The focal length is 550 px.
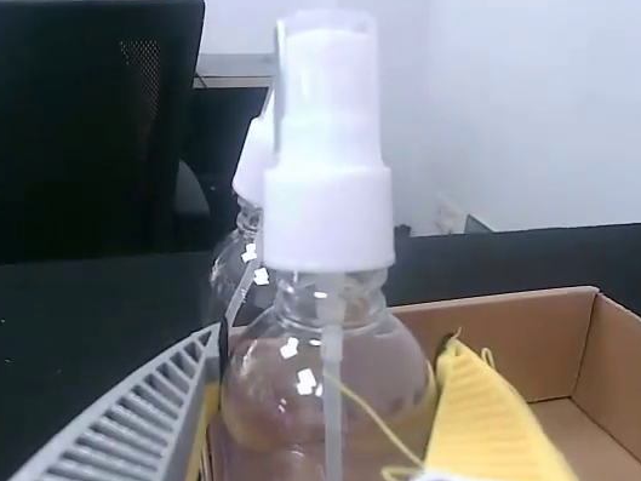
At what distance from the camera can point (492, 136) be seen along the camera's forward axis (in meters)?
1.230

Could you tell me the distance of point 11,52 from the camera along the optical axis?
0.476 metres

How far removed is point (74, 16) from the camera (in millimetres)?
486

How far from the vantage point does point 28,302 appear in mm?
313

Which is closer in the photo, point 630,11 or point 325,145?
point 325,145

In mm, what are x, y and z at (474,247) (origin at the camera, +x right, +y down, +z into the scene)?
(109, 5, 401)

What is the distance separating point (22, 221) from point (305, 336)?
54.5cm

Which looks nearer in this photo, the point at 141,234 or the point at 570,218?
the point at 141,234

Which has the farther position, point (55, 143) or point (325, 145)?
point (55, 143)

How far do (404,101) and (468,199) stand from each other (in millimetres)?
350

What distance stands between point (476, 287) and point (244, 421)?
26.1cm

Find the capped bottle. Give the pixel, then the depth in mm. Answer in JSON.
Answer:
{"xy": [314, 422], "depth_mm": 105}

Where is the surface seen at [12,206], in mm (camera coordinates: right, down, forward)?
(-314, -35, 546)

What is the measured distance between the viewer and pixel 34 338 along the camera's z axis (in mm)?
280

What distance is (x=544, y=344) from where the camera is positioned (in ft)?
0.819

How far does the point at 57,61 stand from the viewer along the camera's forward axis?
1.636 feet

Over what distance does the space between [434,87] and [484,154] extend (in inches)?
11.04

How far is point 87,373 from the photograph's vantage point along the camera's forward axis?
257 mm
